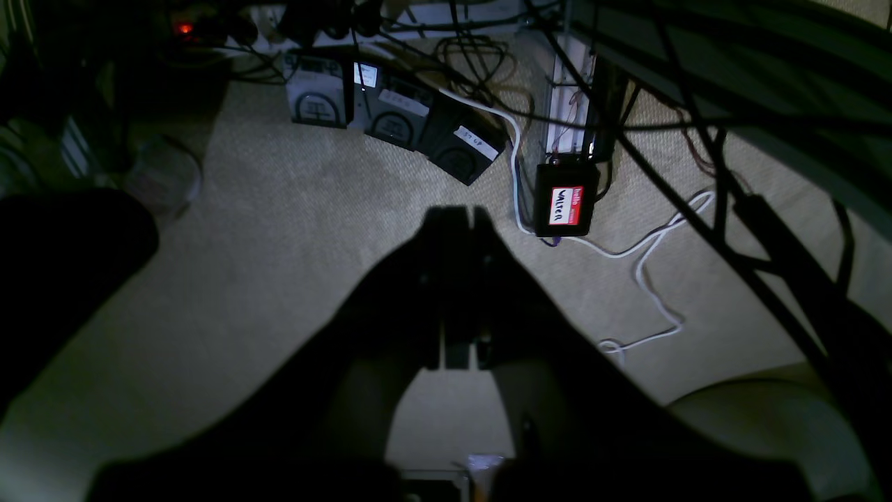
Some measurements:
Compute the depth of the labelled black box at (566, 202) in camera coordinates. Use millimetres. ~560 millimetres
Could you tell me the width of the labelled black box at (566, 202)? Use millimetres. ~87 millimetres
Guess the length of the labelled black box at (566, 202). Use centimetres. ~12.3 centimetres
